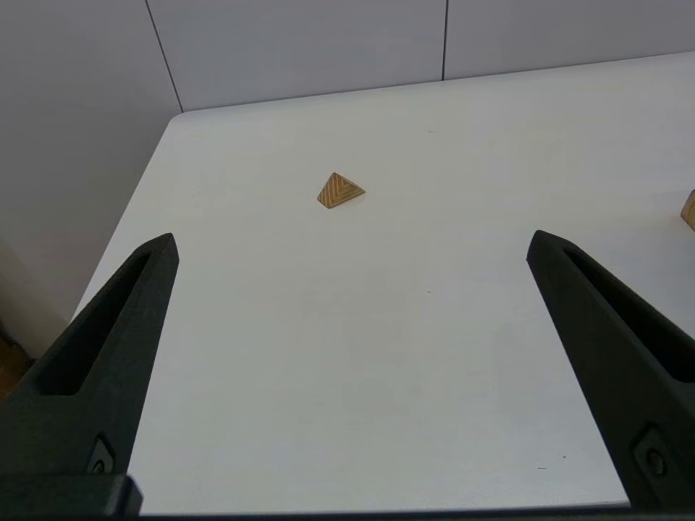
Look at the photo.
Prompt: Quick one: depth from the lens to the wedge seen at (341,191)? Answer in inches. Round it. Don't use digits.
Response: twenty inches

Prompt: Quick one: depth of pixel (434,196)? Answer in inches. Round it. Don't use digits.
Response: nineteen inches

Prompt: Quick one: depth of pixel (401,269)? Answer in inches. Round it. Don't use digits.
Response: sixteen inches

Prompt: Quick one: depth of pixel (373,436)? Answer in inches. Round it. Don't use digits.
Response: twelve inches

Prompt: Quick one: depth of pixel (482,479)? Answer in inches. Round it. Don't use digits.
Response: eleven inches

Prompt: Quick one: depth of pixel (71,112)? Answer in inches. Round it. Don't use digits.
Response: twenty-seven inches

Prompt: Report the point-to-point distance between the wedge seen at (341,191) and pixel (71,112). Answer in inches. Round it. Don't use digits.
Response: nineteen inches

